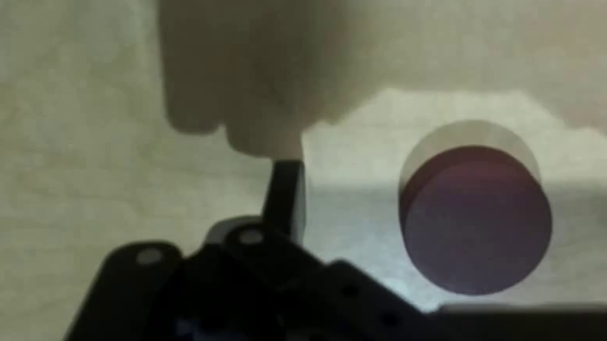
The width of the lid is 3.8 cm.
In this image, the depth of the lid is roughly 14.7 cm.
